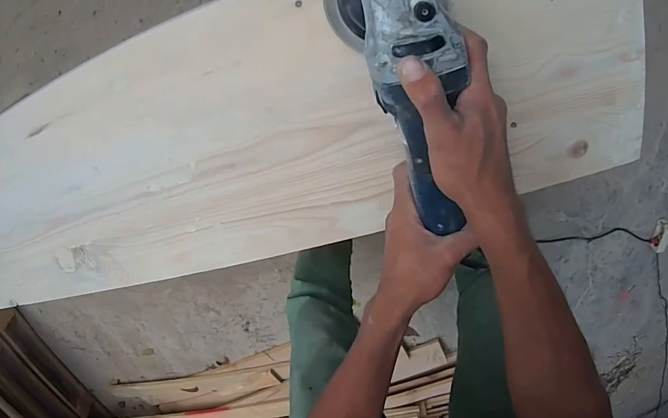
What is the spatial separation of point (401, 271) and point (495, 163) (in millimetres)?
130

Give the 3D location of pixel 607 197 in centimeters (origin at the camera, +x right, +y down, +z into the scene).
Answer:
(81.9, -2.9, 102.9)

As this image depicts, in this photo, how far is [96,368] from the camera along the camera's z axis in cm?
138.2

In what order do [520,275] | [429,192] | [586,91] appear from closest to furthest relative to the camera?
[520,275] < [429,192] < [586,91]

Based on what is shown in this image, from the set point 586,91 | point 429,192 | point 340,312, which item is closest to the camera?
point 429,192

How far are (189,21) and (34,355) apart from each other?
5.221 ft

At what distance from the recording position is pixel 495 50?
1.197 feet

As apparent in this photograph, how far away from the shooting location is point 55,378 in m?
1.33

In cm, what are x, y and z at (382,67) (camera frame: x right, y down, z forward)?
(3.4, -9.6, 26.8)

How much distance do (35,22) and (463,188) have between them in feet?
3.26

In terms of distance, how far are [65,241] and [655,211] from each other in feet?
5.14

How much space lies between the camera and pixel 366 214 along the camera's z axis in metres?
0.48

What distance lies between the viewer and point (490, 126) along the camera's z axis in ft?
0.90

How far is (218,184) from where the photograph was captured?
446mm

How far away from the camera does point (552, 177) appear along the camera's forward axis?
455 mm

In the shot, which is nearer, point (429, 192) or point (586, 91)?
point (429, 192)

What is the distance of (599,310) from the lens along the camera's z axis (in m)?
1.29

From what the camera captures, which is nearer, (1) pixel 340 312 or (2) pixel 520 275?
(2) pixel 520 275

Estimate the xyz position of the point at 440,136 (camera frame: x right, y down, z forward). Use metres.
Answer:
(0.072, -0.048, 0.268)

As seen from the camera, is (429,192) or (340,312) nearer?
(429,192)

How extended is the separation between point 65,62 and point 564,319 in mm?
1050

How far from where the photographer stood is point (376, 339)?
1.168 feet

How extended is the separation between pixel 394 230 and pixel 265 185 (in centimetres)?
15.6
